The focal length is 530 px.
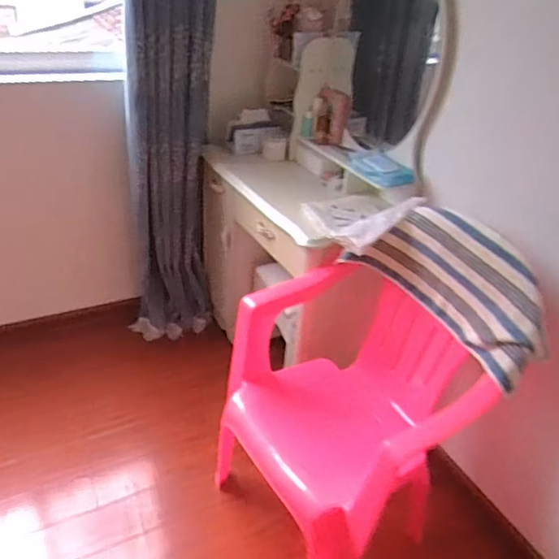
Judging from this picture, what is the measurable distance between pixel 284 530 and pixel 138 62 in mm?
1420

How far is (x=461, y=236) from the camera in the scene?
1223 millimetres

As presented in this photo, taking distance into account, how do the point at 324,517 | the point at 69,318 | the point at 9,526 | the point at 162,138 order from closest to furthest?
the point at 324,517
the point at 9,526
the point at 162,138
the point at 69,318

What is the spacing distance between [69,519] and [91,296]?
0.869m

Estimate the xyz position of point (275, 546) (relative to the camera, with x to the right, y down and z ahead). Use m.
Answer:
(-0.011, 0.796, 1.586)

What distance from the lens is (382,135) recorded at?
2.101 m

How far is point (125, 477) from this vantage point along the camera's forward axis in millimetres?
1605

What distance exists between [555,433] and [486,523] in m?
0.469

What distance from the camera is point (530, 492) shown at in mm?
1647

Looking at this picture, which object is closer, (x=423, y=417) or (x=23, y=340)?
(x=423, y=417)

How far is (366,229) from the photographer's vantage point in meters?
1.361

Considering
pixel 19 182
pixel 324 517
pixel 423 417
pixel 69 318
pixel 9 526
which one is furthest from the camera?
pixel 69 318

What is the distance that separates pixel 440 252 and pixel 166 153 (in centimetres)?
95.3

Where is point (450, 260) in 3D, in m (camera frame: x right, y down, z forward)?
(0.403, -0.045, 1.254)

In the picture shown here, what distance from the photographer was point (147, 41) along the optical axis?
1.499 meters

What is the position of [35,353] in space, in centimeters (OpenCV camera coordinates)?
(-95.1, 28.6, 207.1)

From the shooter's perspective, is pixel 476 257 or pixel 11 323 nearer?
pixel 476 257

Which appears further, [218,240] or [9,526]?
[218,240]

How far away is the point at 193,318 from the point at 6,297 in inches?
27.56

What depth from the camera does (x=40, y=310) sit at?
206.3cm

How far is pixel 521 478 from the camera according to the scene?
166.6 cm

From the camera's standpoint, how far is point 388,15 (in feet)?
5.999

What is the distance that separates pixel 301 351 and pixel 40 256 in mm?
1098
